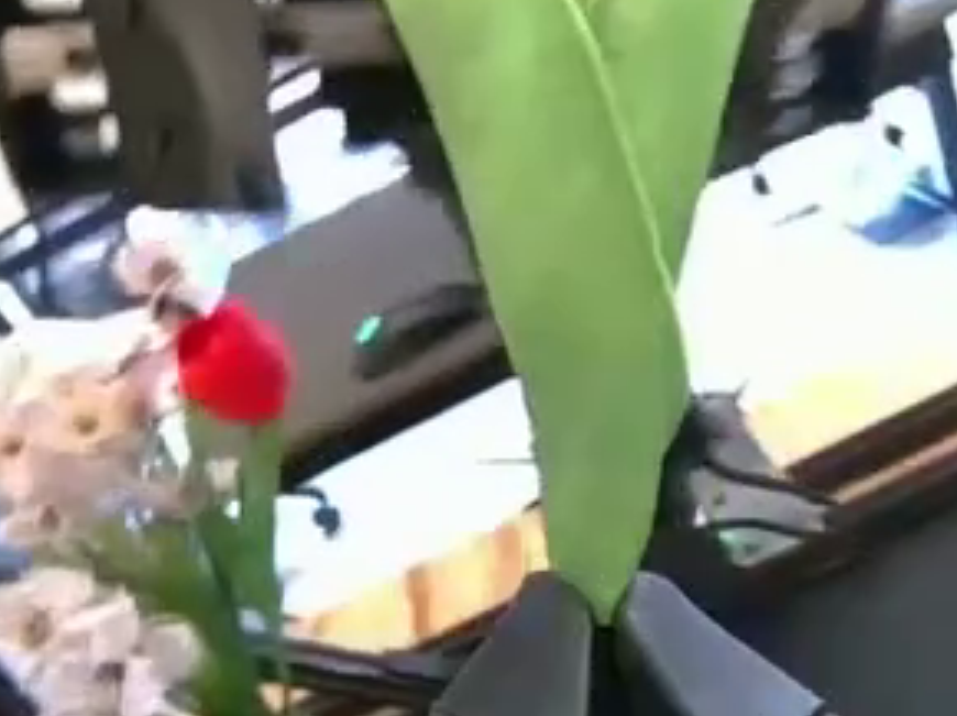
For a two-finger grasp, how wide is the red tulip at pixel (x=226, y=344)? 0.043m
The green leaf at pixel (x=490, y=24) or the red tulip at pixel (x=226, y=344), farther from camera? the red tulip
